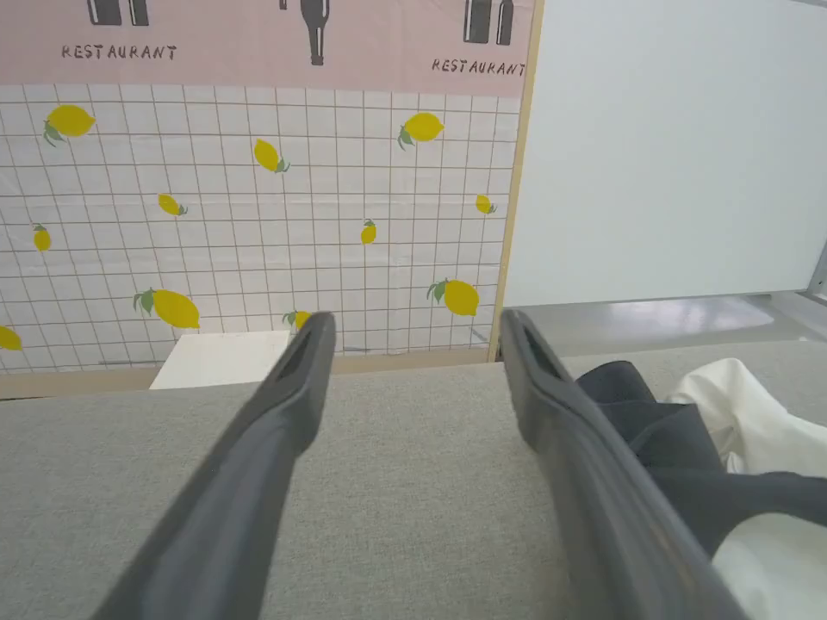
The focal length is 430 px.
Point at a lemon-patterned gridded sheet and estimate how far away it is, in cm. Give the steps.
Position in the image: (89, 218)
Edge pixels: (184, 85), (184, 332)
Size in the image = 332 - 85 = 247 px
True size ~ 47.1 cm
Distance = focal length * true size / size in the image = 430 * 47.1 / 247 = 82.0 cm
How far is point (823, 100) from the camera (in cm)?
107.1
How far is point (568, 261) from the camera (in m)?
1.167
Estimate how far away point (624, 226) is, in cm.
114.7
